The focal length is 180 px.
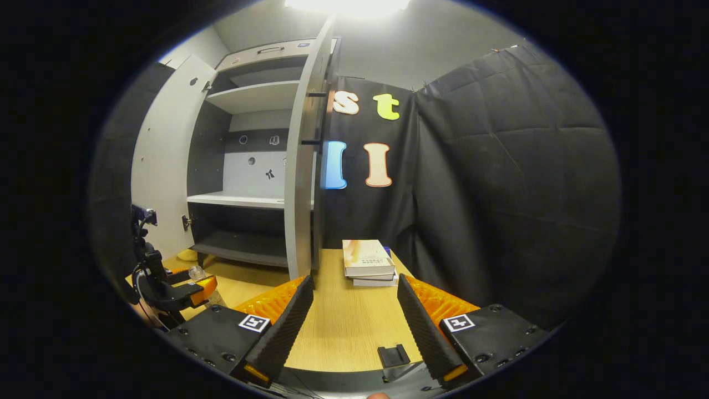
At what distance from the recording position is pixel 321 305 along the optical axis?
47.9 cm

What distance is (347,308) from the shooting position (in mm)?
479

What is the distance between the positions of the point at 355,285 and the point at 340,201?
1.818 ft

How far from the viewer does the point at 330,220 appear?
102.0 cm

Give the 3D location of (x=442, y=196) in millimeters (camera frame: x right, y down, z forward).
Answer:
(497, -23, 909)

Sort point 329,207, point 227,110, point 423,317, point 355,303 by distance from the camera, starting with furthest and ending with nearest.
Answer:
1. point 329,207
2. point 227,110
3. point 355,303
4. point 423,317

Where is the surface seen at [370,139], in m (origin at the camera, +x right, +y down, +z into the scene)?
(0.100, -0.432, 1.059)

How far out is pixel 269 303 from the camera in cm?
9.1

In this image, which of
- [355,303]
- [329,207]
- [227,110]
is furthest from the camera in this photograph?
[329,207]

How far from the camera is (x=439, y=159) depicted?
931 millimetres

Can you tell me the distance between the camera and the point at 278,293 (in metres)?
0.107

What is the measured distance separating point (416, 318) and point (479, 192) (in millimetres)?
817

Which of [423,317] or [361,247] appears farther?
[361,247]

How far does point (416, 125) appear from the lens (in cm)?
111.6

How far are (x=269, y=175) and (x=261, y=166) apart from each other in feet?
0.223

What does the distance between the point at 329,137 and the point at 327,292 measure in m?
0.912

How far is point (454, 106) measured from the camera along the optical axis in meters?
0.769

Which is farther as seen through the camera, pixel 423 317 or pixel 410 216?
pixel 410 216

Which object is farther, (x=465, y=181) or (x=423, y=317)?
(x=465, y=181)

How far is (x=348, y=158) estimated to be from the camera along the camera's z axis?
101.4 centimetres

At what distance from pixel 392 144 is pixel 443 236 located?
73.0 cm

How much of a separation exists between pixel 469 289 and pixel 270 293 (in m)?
0.941

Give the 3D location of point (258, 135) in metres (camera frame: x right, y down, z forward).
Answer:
(-0.467, -0.357, 0.713)
